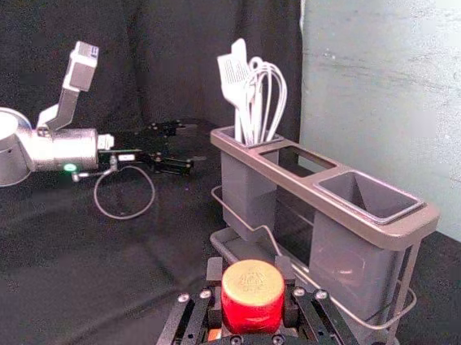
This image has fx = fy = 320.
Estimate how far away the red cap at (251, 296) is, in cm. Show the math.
True size ~ 2.5 cm
Edge pixels: (221, 296), (283, 296)
Apparent size = 283 - 221 = 62 px
Depth = focal length * true size / apparent size = 320 * 2.5 / 62 = 12.9 cm
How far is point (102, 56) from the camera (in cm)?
79.6
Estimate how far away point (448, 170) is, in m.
0.699
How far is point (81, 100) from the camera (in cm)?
81.1
